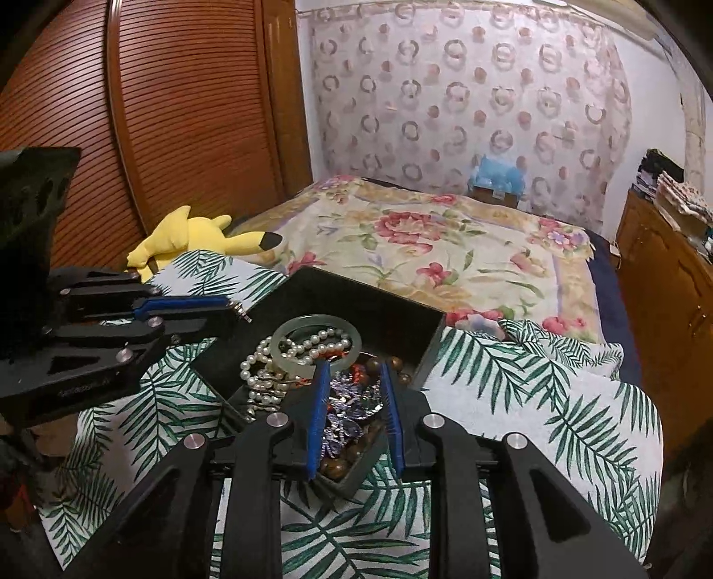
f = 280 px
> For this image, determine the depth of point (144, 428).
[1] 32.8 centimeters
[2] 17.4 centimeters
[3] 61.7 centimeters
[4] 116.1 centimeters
2
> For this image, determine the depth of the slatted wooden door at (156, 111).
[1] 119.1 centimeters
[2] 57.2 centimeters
2
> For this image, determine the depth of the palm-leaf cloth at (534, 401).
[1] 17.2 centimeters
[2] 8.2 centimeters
1
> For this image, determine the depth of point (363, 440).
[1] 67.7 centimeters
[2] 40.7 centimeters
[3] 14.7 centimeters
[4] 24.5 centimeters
3
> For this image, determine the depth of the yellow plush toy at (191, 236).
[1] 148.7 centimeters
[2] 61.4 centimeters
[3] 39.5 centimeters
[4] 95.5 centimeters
2
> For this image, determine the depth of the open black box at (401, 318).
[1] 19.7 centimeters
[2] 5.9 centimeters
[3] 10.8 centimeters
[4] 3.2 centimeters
1
